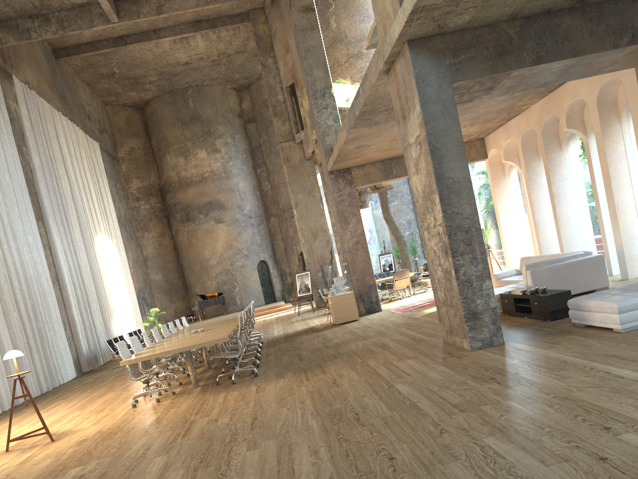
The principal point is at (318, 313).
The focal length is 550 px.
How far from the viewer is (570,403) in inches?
164

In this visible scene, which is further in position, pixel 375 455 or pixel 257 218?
pixel 257 218

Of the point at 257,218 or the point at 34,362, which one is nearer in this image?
the point at 34,362

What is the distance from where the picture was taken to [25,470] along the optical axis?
19.6 ft

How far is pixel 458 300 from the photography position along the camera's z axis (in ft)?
22.6

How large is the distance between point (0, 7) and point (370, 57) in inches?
392

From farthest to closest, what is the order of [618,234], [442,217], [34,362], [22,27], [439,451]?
[22,27], [34,362], [618,234], [442,217], [439,451]

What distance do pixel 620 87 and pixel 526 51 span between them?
13.3 feet

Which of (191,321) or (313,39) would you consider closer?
(313,39)

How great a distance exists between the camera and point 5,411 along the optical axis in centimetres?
1123

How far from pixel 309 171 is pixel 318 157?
140 cm

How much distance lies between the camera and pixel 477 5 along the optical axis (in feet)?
19.7

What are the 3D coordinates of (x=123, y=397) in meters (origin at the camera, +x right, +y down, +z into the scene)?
(-3.45, 1.48, 9.68)

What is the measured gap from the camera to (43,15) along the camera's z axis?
45.9ft

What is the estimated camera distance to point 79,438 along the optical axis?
700 centimetres

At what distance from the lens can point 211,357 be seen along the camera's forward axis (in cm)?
847

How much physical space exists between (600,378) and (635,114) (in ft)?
20.7

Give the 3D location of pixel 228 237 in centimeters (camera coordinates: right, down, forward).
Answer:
(-452, -380, 2731)

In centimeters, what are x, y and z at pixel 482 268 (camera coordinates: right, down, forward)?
(203, -56, 681)

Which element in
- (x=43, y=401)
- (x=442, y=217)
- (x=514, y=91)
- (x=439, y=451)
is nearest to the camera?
(x=439, y=451)

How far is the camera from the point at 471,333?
6841 mm

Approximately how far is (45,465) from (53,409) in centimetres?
467

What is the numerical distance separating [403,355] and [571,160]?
29.2 m
